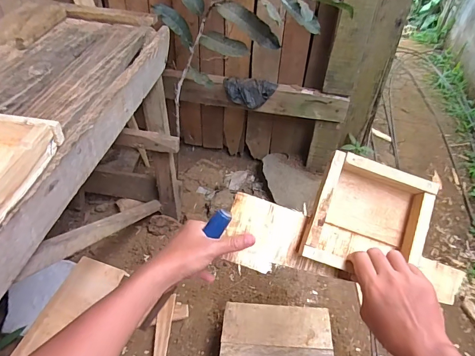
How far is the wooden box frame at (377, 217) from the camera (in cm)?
49.0
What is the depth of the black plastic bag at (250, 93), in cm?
117.3
